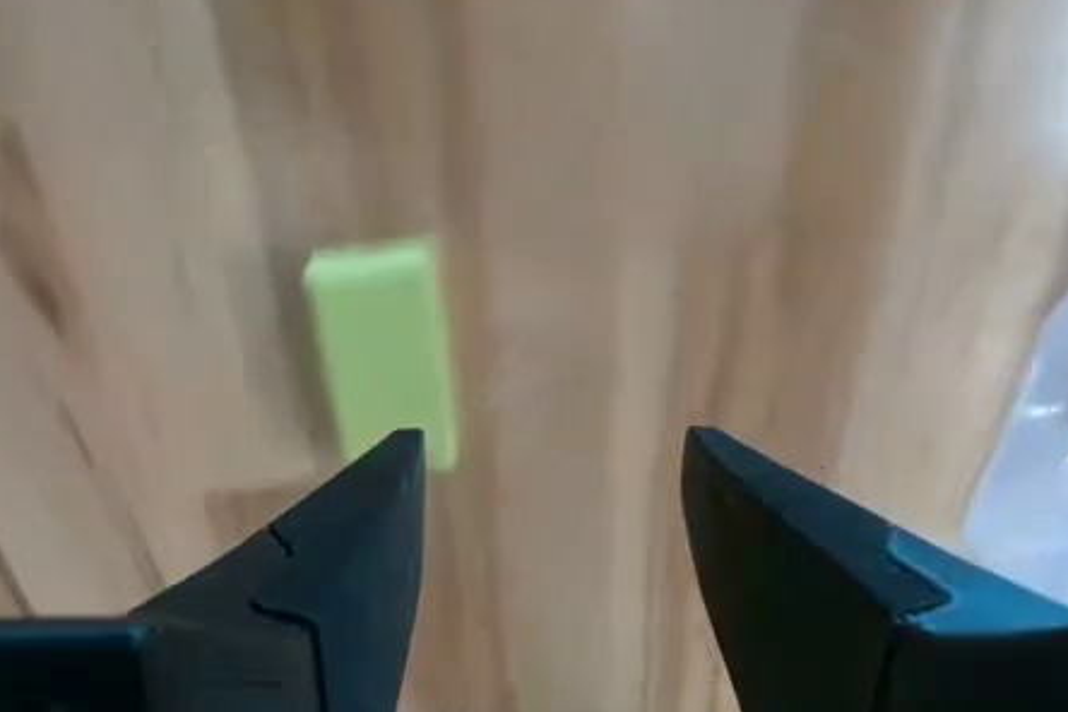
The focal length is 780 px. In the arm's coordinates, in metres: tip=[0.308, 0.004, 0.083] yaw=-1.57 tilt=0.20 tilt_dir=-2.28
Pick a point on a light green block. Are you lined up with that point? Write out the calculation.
Light green block: pixel (369, 285)
Spot straight below the gripper: (472, 219)
Gap right in the picture ~ -0.026 m
Gap up in the picture ~ -0.010 m
Picture right, in the arm's axes = (cos(yaw), sin(yaw)) = (cos(-1.57), sin(-1.57)) = (0.001, -1.000)
Picture up, in the arm's axes = (-sin(yaw), cos(yaw)) = (1.000, 0.001)
Move = gap right * picture right + gap up * picture up = -0.026 * (0.001, -1.000) + (-0.010) * (1.000, 0.001) = (-0.010, 0.026) m
New position = tip + move = (0.308, 0.004) + (-0.010, 0.026) = (0.298, 0.030) m
Length of the move = sqrt((-0.010)**2 + 0.026**2) = 0.028 m
Lined up (within 0.02 m)? 0.028 >= 0.02, so no
